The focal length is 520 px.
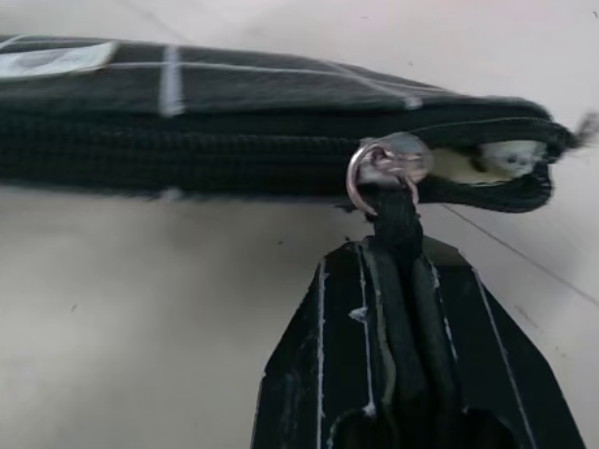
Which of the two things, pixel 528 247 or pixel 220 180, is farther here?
pixel 528 247

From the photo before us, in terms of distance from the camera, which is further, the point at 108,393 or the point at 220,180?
the point at 108,393

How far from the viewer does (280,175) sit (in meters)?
0.08

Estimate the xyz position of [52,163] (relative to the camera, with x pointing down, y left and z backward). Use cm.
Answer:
(-1.0, 4.0, -8.5)

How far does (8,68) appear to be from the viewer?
0.10m

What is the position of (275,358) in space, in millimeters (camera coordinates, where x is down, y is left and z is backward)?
(17, 3, -66)

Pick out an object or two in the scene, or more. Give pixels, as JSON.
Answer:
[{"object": "pull cord", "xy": [397, 223]}]

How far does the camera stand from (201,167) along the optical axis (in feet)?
0.27

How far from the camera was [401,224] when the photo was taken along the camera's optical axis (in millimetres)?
85

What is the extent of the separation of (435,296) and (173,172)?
1.71 inches

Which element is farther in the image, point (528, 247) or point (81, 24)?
point (81, 24)

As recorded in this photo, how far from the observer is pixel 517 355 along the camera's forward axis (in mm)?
63

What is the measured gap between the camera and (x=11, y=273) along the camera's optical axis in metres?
0.15

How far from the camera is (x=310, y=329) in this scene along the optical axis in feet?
0.22

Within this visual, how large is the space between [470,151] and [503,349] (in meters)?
0.04

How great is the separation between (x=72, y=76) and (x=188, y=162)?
0.110ft

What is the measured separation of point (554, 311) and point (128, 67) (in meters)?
0.13

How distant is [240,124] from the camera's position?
0.08 meters
